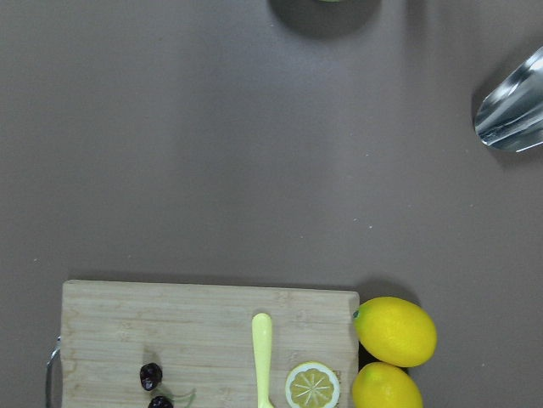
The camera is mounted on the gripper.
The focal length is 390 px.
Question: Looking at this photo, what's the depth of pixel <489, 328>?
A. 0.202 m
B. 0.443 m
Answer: B. 0.443 m

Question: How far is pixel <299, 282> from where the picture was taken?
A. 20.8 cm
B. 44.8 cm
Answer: B. 44.8 cm

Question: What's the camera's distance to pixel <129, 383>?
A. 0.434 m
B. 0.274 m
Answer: A. 0.434 m

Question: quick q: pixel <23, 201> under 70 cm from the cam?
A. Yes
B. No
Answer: A. Yes

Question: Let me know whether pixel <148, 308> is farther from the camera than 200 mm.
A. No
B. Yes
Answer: B. Yes

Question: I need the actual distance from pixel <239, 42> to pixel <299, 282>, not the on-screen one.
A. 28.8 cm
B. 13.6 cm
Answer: A. 28.8 cm

